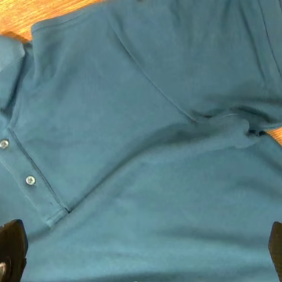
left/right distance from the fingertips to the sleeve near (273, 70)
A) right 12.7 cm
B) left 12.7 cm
A
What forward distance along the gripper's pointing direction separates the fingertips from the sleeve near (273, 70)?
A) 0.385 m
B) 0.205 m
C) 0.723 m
B
